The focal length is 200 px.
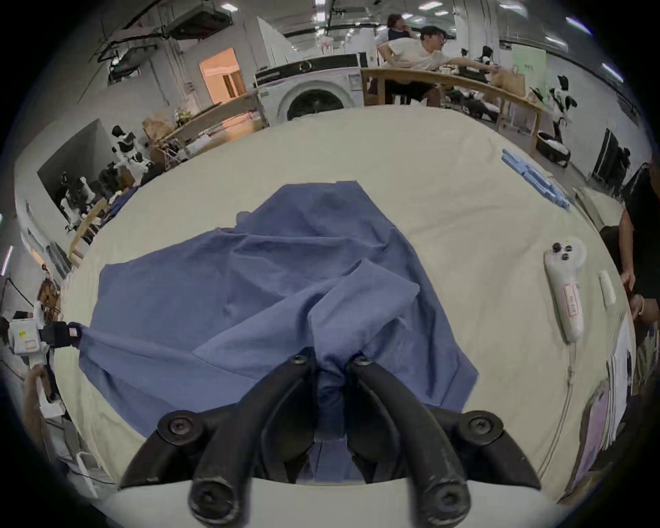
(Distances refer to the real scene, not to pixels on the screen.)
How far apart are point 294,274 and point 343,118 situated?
23.76 inches

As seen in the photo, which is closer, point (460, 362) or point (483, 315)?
point (460, 362)

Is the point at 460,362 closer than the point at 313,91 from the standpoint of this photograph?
Yes

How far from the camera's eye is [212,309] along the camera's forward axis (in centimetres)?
16.1

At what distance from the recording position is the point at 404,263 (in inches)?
6.17

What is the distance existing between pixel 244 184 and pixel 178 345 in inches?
12.03

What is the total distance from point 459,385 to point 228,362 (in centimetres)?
16.9

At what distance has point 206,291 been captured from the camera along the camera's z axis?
17.3 centimetres

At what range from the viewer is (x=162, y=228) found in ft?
1.06

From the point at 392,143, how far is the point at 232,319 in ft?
1.39

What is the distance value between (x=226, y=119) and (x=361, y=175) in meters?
1.34

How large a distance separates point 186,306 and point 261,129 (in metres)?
1.50

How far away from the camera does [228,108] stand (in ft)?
2.94

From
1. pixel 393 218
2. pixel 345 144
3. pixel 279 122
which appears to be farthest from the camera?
pixel 279 122

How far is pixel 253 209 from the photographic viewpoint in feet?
0.92

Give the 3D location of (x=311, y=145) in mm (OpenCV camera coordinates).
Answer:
(-43, -274, 399)

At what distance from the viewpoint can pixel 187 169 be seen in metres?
0.56

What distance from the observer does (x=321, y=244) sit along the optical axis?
0.17 m

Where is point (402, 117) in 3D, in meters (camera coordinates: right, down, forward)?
(0.231, -0.473, 0.485)

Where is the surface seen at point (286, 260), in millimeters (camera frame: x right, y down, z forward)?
(-37, -3, 167)

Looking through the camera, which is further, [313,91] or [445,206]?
[313,91]

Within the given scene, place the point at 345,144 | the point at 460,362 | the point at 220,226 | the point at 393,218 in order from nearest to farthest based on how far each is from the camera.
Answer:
1. the point at 460,362
2. the point at 393,218
3. the point at 220,226
4. the point at 345,144

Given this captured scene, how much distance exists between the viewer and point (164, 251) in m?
0.23
